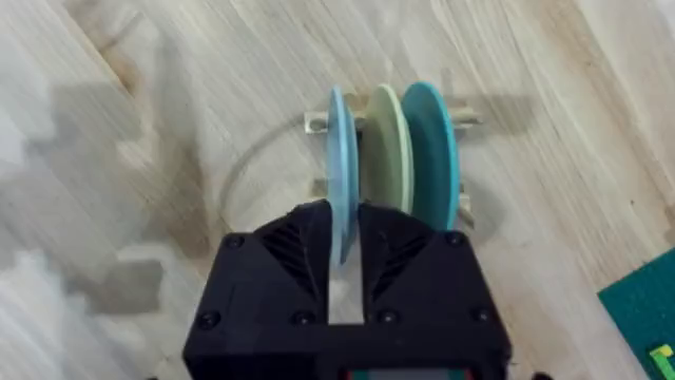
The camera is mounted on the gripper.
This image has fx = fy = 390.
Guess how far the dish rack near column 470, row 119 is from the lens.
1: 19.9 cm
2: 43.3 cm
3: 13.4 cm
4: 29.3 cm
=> 4
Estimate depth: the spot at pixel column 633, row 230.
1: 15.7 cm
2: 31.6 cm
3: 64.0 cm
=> 2
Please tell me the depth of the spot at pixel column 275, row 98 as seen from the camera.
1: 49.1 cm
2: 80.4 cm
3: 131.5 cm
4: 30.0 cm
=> 4
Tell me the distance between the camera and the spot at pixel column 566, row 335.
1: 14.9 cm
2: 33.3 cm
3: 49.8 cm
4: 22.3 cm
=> 2
